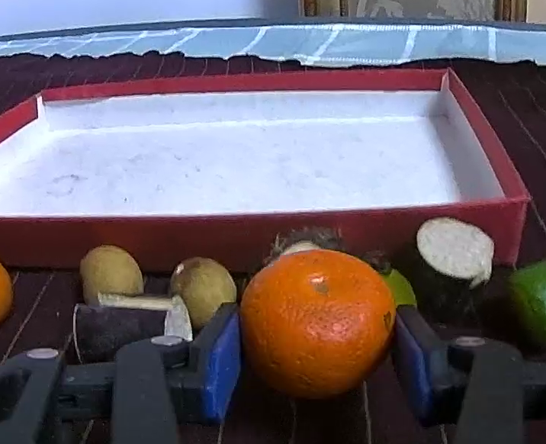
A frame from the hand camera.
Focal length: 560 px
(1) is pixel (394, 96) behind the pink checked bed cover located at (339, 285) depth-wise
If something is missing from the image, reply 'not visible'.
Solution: not visible
